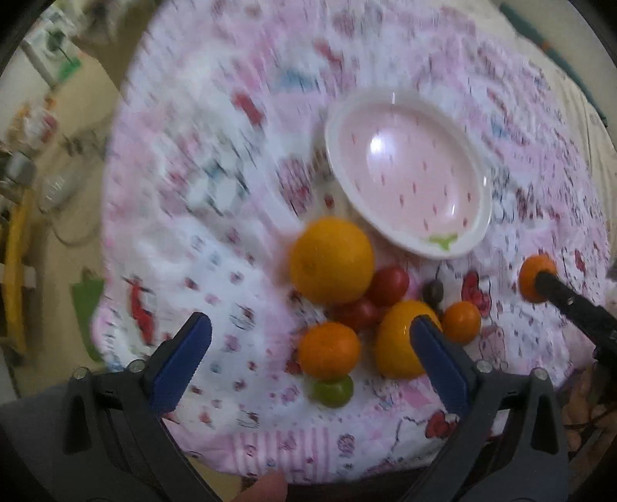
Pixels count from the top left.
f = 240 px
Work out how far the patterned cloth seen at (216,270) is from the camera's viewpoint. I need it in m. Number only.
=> 0.170
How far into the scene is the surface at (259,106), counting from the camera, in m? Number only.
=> 0.205
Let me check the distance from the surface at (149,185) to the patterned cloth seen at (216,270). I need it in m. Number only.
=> 0.106
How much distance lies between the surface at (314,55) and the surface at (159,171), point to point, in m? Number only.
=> 0.236
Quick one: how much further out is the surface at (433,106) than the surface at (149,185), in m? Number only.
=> 0.053
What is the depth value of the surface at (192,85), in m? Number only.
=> 0.190
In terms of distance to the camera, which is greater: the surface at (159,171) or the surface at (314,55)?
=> surface at (314,55)
